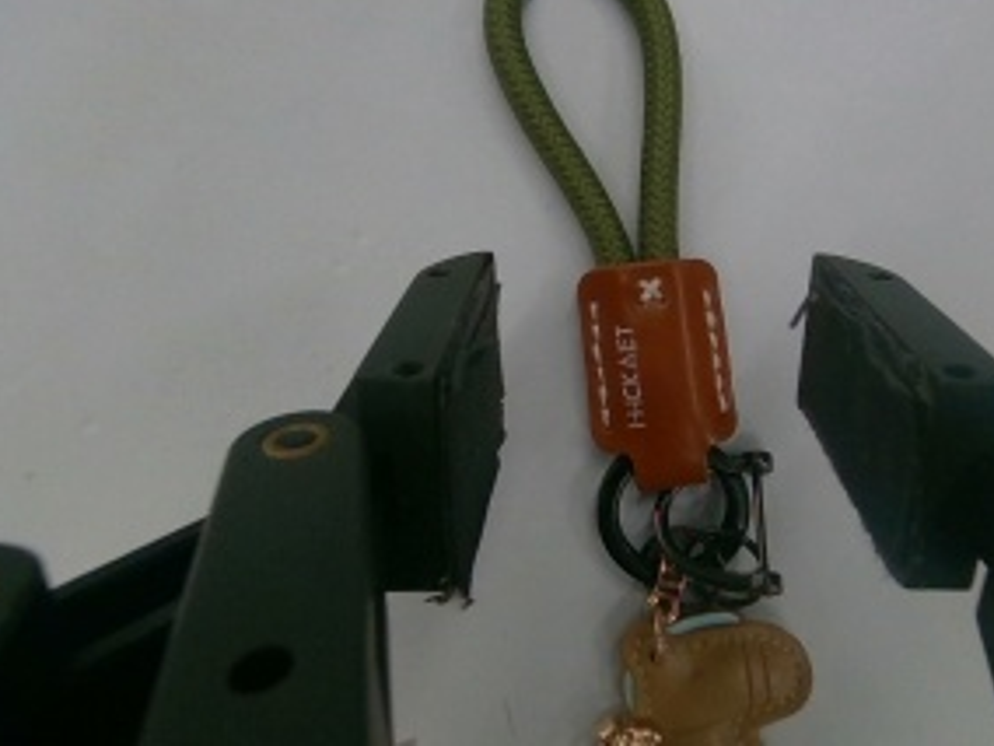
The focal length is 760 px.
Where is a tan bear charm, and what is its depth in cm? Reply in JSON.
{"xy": [726, 681], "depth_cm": 13.9}
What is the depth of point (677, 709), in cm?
13.8
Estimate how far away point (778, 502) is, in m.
0.151
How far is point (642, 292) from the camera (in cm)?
13.7
